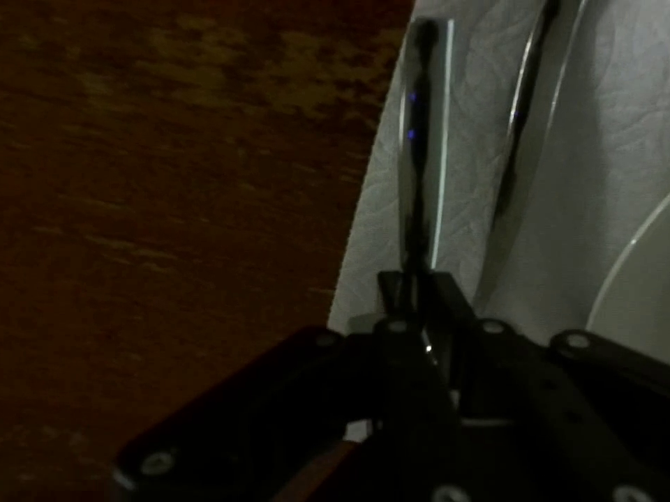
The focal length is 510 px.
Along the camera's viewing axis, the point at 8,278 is 23.2 cm out.
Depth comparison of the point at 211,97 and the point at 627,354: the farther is the point at 211,97.
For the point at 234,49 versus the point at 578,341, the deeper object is the point at 234,49.
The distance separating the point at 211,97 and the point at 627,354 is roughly 16.0 cm.
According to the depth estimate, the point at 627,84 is 18.6 cm from the camera.
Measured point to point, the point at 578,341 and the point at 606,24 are 12.1 cm apart.
